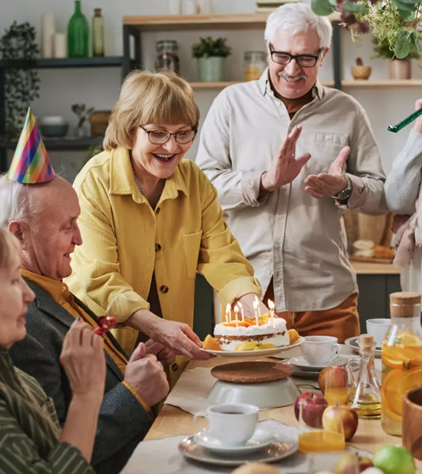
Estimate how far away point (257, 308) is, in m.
3.012
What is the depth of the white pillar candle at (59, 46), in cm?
637.9
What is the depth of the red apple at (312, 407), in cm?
233.2
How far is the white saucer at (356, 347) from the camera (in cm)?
316.0
